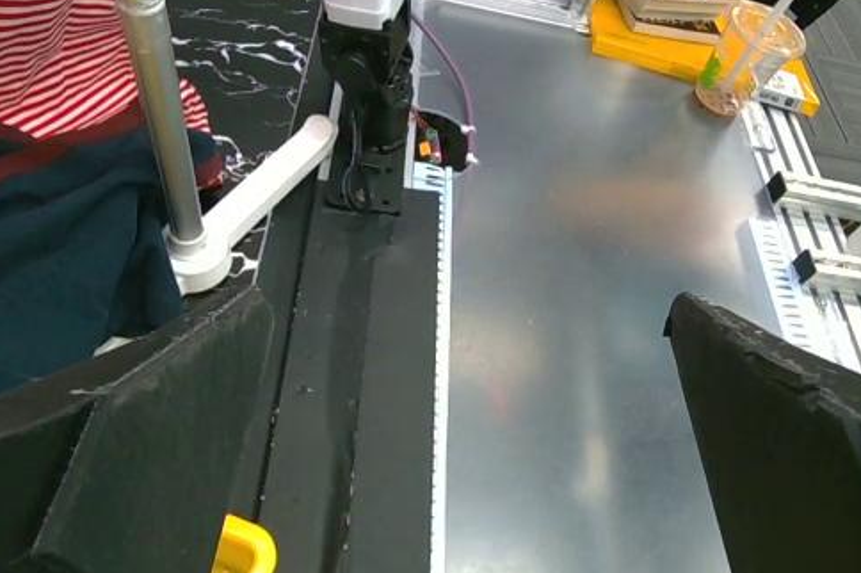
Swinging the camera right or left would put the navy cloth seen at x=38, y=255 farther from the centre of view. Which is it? right
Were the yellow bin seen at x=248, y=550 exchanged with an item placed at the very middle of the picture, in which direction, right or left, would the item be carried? left
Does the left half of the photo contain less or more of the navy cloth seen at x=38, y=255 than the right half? more
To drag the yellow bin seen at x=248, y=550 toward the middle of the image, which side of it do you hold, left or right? right
